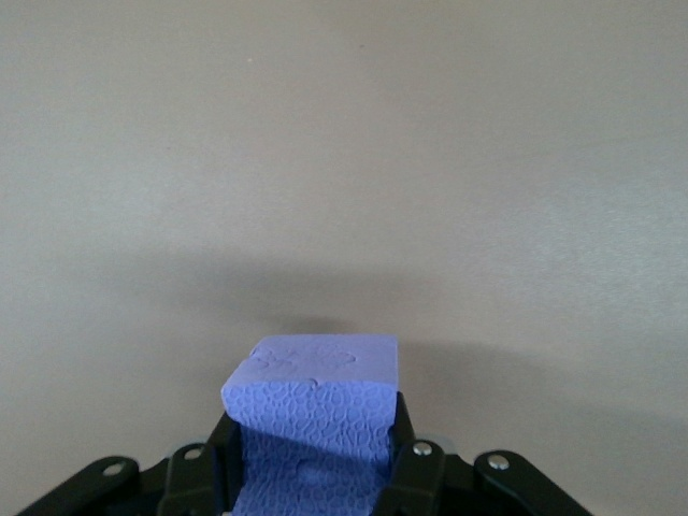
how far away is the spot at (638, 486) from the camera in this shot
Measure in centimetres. 22.7 cm
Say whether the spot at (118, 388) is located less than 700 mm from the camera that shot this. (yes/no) Yes
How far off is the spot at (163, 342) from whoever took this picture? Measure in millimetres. 297 mm
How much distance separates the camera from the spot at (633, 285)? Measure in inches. 9.0 in
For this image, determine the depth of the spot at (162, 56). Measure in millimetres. 300 mm
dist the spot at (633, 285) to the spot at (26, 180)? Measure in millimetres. 434 mm
